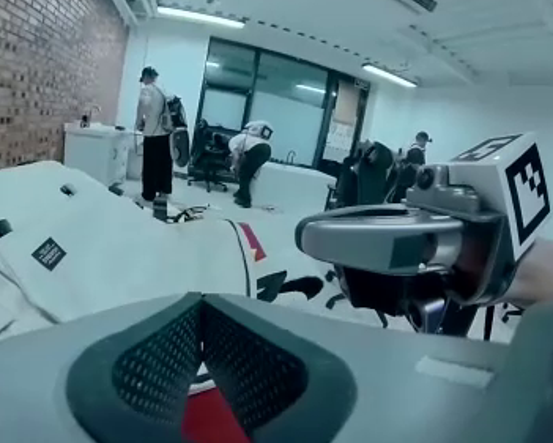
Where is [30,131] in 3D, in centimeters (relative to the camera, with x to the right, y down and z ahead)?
(-175.1, -60.7, 103.5)

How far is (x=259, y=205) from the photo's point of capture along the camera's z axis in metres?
3.534

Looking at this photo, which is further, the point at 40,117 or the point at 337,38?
the point at 337,38

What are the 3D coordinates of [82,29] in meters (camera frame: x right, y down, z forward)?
(-1.732, -1.833, 1.281)

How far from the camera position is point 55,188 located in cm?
25.5

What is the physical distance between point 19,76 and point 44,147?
692mm

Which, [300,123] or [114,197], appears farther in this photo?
[300,123]

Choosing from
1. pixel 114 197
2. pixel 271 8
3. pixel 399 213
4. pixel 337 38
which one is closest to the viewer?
pixel 399 213

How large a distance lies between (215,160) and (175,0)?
104.86 inches

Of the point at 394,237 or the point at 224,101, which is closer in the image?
the point at 394,237

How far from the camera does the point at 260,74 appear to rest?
388.9cm

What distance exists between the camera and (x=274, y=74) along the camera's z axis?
399.5 centimetres

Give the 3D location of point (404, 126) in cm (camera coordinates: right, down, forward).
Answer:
(260.4, -172.7, 450.5)

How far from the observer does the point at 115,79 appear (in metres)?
2.557

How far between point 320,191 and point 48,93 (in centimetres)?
378.8

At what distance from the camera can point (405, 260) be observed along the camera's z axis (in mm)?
138

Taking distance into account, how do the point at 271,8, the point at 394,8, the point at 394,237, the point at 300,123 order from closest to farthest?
the point at 394,237, the point at 394,8, the point at 271,8, the point at 300,123

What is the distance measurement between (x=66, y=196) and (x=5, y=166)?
5.076 feet

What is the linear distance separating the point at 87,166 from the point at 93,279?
7.568ft

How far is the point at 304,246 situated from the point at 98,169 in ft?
8.056

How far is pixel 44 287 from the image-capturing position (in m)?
0.159

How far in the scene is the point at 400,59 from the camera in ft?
11.953

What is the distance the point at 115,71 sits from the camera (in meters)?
2.463
